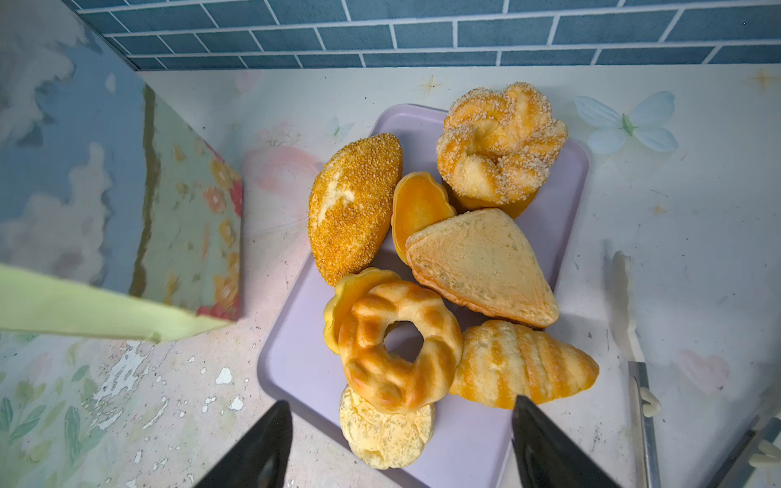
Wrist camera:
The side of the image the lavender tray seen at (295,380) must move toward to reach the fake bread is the right.
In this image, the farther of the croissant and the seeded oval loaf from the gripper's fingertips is the seeded oval loaf.
